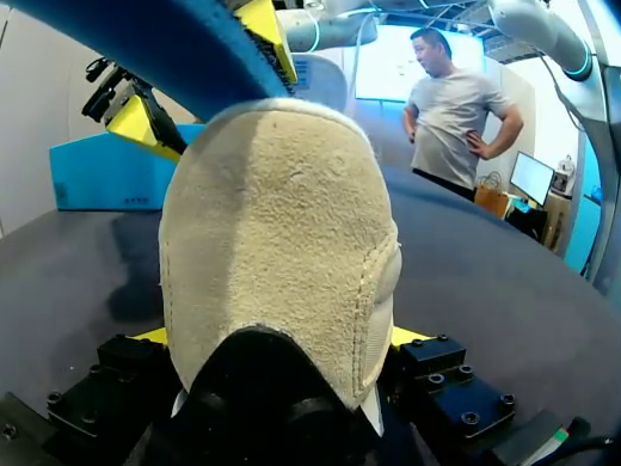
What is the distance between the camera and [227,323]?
0.057 m

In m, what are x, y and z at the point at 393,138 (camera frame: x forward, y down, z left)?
(1.763, -0.714, -0.647)

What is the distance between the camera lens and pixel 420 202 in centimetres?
47.7

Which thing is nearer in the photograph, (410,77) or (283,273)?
(283,273)

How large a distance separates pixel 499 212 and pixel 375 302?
1.894m

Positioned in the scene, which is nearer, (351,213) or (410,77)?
(351,213)

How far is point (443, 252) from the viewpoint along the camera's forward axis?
0.879 feet

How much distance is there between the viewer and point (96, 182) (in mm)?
320

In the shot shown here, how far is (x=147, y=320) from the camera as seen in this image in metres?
0.138

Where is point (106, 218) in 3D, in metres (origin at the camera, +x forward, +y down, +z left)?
(0.313, -0.023, 0.329)

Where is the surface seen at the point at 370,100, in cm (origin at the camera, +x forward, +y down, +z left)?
(173.6, -101.4, -49.1)

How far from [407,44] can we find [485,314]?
2044 mm

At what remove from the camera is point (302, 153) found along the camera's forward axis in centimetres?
6.1

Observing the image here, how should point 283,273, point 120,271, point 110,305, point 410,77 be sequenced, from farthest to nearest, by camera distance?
point 410,77, point 120,271, point 110,305, point 283,273

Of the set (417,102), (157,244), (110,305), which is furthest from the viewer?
(417,102)

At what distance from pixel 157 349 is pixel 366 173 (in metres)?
0.084

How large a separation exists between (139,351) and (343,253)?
0.069 meters

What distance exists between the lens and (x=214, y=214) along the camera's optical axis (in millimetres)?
61

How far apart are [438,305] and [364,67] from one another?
2038 mm

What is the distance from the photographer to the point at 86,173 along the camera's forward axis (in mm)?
311

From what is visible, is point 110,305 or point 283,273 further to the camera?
point 110,305

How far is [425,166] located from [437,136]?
6.07 inches

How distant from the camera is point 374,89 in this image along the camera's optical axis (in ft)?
5.528
